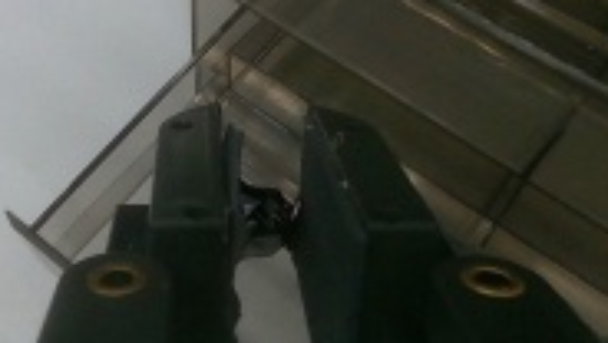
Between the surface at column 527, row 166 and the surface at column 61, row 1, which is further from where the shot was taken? surface at column 61, row 1
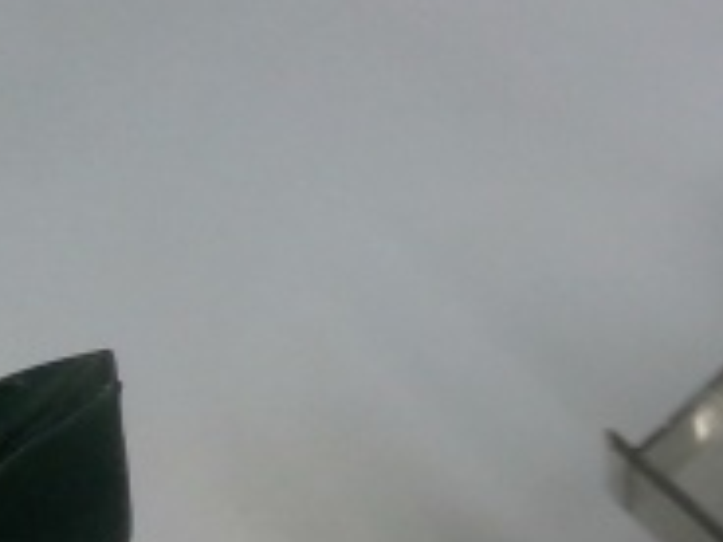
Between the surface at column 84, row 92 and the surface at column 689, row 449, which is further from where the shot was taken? surface at column 84, row 92
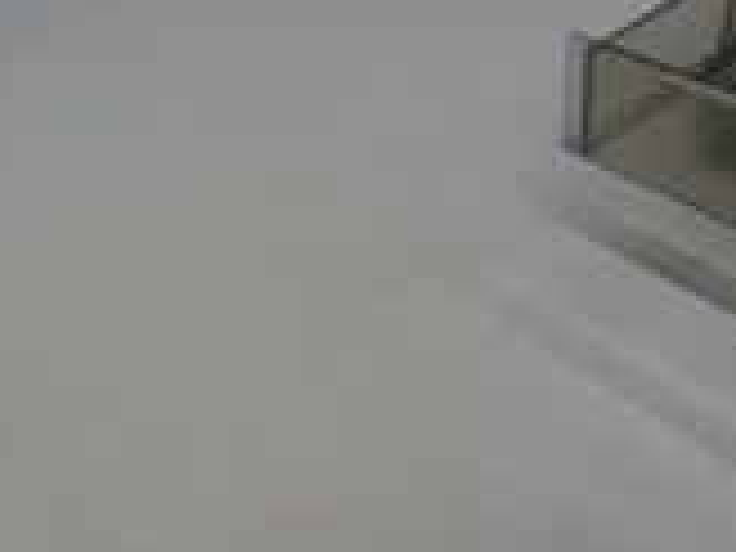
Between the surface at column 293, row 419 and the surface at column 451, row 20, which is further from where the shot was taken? surface at column 451, row 20
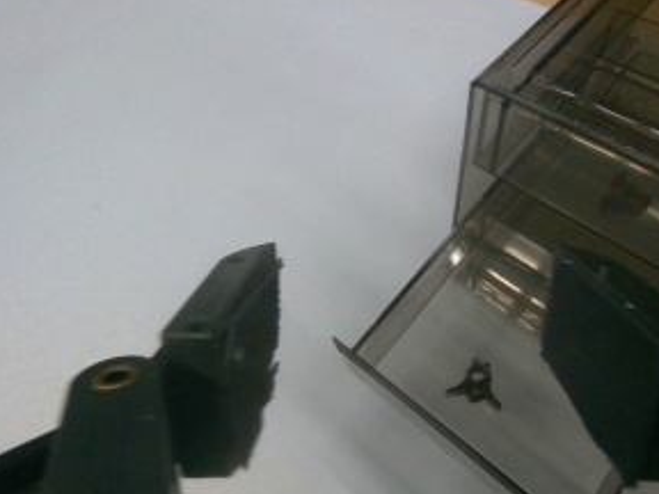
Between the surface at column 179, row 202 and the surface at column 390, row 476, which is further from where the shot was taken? surface at column 179, row 202
